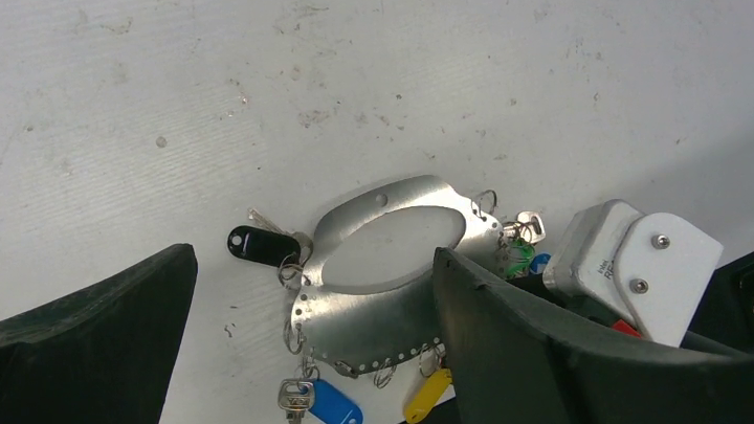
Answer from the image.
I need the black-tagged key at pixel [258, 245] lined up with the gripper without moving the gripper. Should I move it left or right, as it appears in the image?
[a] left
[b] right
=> [b]
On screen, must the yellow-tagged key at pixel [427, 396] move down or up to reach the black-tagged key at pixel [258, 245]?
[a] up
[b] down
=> [a]
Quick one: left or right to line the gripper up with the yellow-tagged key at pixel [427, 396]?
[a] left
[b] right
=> [b]
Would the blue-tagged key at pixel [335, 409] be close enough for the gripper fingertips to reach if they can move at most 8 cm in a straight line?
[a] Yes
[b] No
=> [b]
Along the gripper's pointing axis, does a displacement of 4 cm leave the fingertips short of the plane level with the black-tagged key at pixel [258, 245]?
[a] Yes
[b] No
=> [a]
